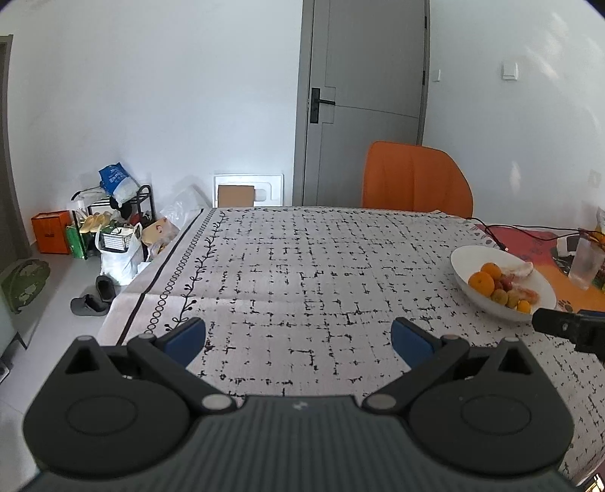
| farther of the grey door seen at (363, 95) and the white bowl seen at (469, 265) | grey door |
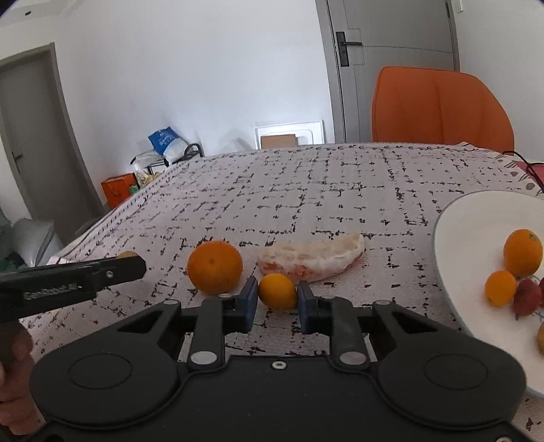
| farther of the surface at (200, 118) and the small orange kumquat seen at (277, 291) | surface at (200, 118) |
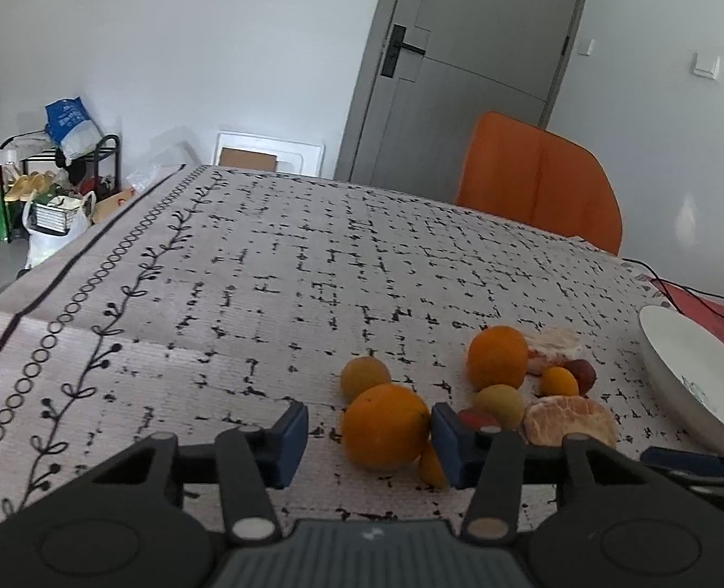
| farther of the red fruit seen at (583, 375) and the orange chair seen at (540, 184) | orange chair |
